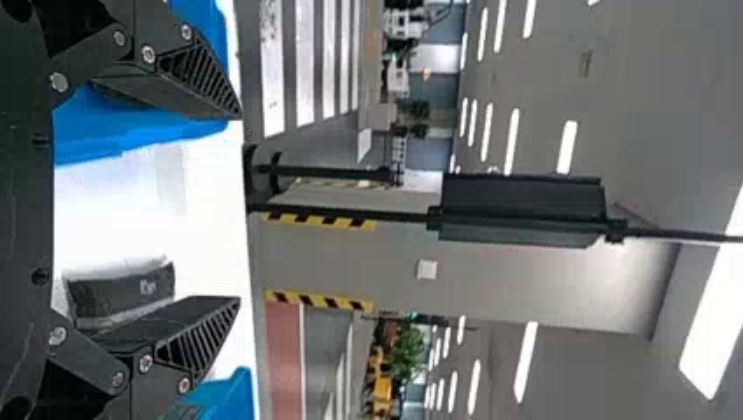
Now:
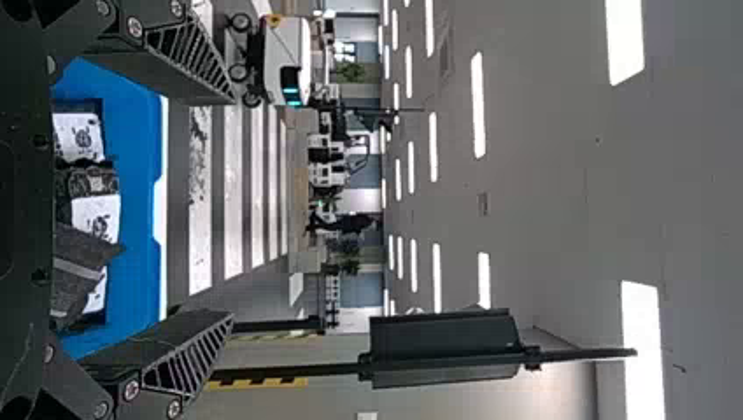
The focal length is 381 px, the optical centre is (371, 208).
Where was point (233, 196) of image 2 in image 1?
[305, 40]
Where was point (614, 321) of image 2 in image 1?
[721, 208]
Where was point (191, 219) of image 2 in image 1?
[263, 58]
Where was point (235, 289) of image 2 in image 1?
[307, 137]
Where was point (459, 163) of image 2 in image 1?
[566, 10]
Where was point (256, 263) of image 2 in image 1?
[327, 114]
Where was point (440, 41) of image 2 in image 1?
out of view
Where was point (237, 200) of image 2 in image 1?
[309, 43]
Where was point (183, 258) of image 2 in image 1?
[257, 99]
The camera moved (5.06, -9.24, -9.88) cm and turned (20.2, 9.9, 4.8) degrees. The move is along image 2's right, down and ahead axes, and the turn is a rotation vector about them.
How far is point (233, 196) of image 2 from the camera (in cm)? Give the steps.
Same point in image 1: (305, 40)
Lens distortion: small
Without the rotation = (305, 40) rotated by (-20.2, -9.9, -4.8) degrees = (234, 189)
Shift in y = 189 - 196 = -7 px, too small to triangulate
Depth ≈ 354.1 cm
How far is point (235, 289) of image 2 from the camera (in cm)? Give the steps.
Same point in image 1: (307, 137)
Lens distortion: small
Without the rotation = (307, 137) rotated by (-20.2, -9.9, -4.8) degrees = (236, 282)
Shift in y = 282 - 289 = -7 px, too small to triangulate
Depth ≈ 356.6 cm
